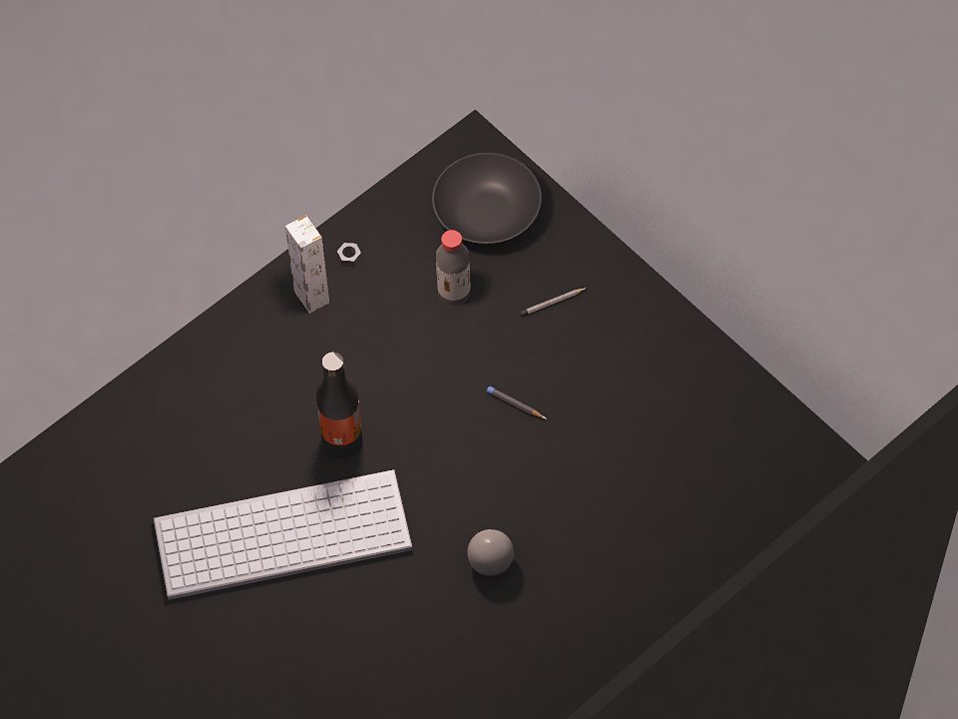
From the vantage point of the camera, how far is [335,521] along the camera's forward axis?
4.071 m

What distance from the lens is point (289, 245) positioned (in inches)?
164.07

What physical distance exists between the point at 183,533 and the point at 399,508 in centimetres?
31.5

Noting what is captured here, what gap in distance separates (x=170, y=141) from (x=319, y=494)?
1606mm

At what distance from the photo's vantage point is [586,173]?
5.469 meters

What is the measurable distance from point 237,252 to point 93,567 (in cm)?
142.7

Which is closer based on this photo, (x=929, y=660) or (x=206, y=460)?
(x=206, y=460)

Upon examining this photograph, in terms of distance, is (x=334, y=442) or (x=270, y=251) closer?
(x=334, y=442)

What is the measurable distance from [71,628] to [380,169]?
5.576 feet

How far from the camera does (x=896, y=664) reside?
438.9 cm

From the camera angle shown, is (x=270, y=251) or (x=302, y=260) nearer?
(x=302, y=260)

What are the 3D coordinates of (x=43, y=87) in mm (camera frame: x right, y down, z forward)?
(-868, -542, 5597)

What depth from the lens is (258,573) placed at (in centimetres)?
403.4

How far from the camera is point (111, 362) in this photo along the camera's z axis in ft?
17.284

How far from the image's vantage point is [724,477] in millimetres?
4116

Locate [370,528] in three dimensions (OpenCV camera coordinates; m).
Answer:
(-0.157, 0.245, 4.064)

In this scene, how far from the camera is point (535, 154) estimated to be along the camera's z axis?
549.4 cm

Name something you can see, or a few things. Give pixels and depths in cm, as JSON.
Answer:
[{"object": "keyboard", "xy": [281, 534], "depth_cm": 406.5}, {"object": "pencil", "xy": [513, 401], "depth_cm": 417.6}]
